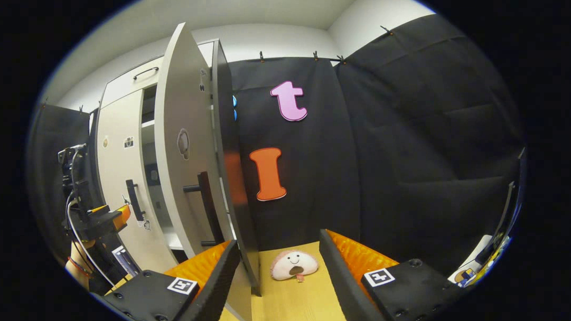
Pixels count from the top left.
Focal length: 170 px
What's the range from the camera to the point at (378, 185)? Reply in plain English. Answer: Its depth is about 96.3 centimetres.
The point at (321, 148) — depth? Reply in plain English. Answer: The point at (321, 148) sits about 100.2 centimetres away.
Which is farther from the spot the photo was taken from, the point at (364, 179) or the point at (176, 82)? Reply in plain English. Answer: The point at (364, 179) sits farther back.
Range to the point at (393, 205)? Reply in plain English. Answer: Around 86.1 centimetres.
What distance separates the point at (267, 168) from the camera? Reply in plain English. Answer: Somewhere near 92.0 centimetres.
How far is the point at (326, 59) from where the picture was taken? Reply in plain English. Answer: That's 103.9 centimetres.
